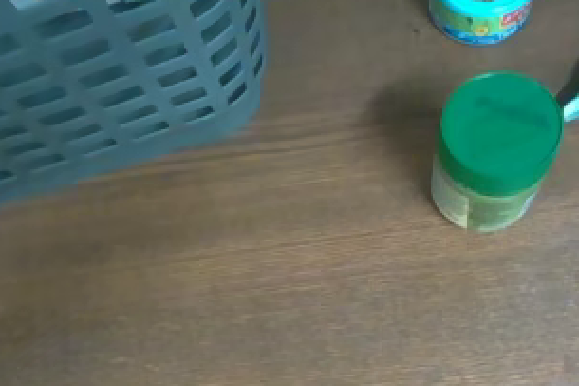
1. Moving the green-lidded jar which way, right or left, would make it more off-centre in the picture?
right
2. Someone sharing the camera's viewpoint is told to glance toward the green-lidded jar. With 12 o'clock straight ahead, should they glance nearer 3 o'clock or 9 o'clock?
3 o'clock
